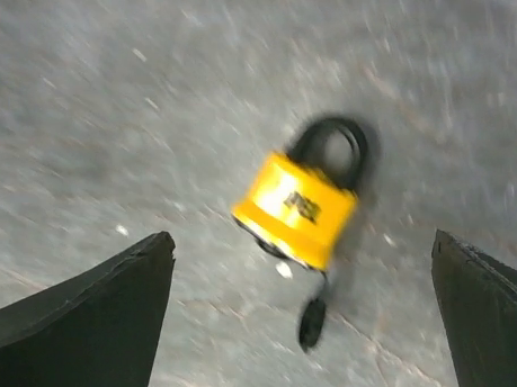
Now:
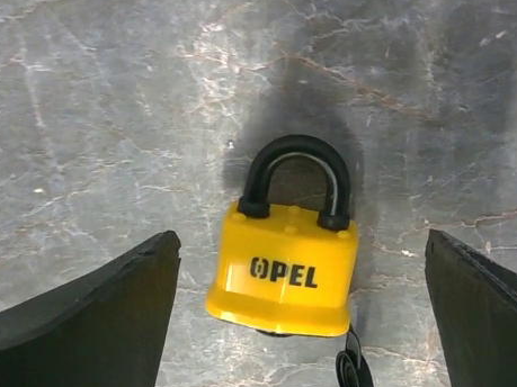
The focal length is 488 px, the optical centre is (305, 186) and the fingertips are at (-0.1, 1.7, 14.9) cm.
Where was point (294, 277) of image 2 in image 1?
[303, 208]
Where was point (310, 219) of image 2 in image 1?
[329, 176]
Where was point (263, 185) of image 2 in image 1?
[304, 144]
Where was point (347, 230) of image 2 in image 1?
[351, 192]
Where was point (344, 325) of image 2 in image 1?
[324, 261]
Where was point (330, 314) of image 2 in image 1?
[318, 248]
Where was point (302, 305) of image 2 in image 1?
[300, 233]
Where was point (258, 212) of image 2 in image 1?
[296, 156]
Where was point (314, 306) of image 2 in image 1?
[309, 238]
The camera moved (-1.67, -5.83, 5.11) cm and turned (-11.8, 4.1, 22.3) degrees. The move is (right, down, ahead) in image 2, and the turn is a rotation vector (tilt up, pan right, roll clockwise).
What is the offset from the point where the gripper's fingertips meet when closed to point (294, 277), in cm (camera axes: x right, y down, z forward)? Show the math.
Same point in image 1: (303, 208)
Lens distortion: small
Without the rotation = (303, 208) rotated by (11.8, -4.1, -22.3) degrees = (258, 115)
Disparity in y = 115 - 277 = -162 px
Pixels from centre = 115 - 186 = -71 px
Depth = (focal length * move down - pixels from centre * move ahead) / disparity = (488 * (-5.83) - (-71) * 5.11) / (-162) = (-2845.04 - (-362.81)) / (-162) = -2482.23 / (-162) = 15.3 cm
Right of the camera = (x - centre x) * depth / focal length = (294 - 305) * 15.3 / 488 = -0.3 cm
Down from the camera = (y - centre y) * depth / focal length = (277 - 186) * 15.3 / 488 = 2.9 cm
Offset = (right, down, depth) - fingertips = (-0.3, 2.9, 15.3) - (-0.1, 1.7, 14.9) = (-0.2, 1.2, 0.4) cm
Between the fingers? maybe
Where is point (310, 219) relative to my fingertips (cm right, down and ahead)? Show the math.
Same point in image 1: (329, 176)
Lens distortion: small
Without the rotation = (329, 176) rotated by (11.8, -4.1, -22.3) degrees = (270, 74)
Disparity in y = 74 - 219 = -145 px
Pixels from centre = 74 - 186 = -112 px
Depth = (focal length * move down - pixels from centre * move ahead) / disparity = (488 * (-5.83) - (-112) * 5.11) / (-145) = (-2845.04 - (-572.32)) / (-145) = -2272.72 / (-145) = 15.7 cm
Right of the camera = (x - centre x) * depth / focal length = (310 - 305) * 15.7 / 488 = 0.2 cm
Down from the camera = (y - centre y) * depth / focal length = (219 - 186) * 15.7 / 488 = 1.1 cm
Offset = (right, down, depth) - fingertips = (0.2, 1.1, 15.7) - (-0.1, 1.7, 14.9) = (0.3, -0.6, 0.8) cm
Between the fingers? maybe
